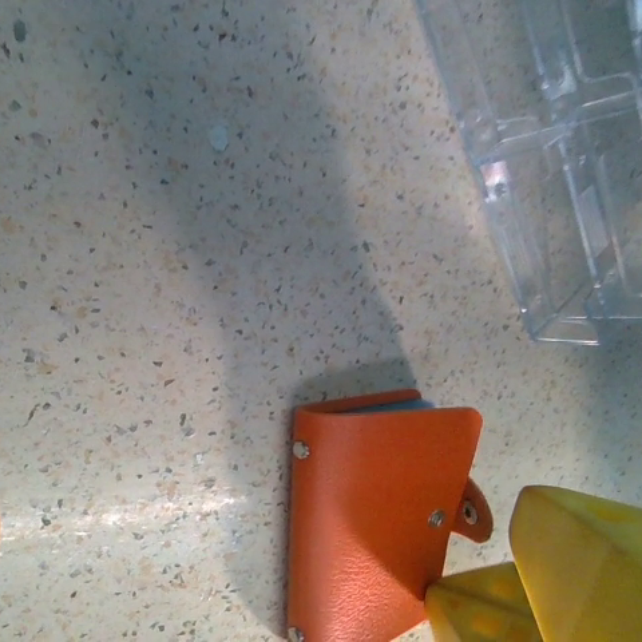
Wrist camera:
My fingers vs the card holder near 379,514: how far apart, left to right, in centimeters? -> right: 4.9
Question for the scene: gripper goes 20 centimetres ahead in its facing direction — is the card holder near 379,514 still beyond it? -> No.
how about the card holder near 379,514, up or down from the gripper axis in the gripper cam? -> down
